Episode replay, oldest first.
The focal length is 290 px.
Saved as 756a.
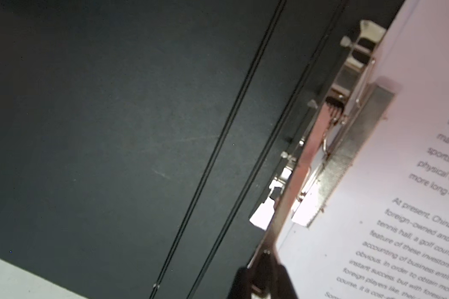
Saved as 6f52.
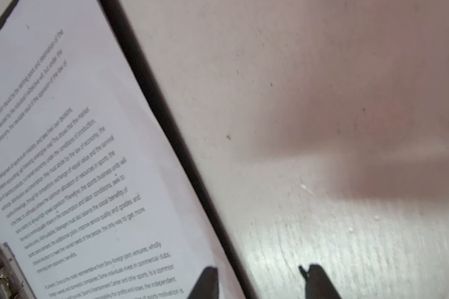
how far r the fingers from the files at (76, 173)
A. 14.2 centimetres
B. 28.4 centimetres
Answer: A
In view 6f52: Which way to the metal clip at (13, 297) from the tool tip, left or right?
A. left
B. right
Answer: A
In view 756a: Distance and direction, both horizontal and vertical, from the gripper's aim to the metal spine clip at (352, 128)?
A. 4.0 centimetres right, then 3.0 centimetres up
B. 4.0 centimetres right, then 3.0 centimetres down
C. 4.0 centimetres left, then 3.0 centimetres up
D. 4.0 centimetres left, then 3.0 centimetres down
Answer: A
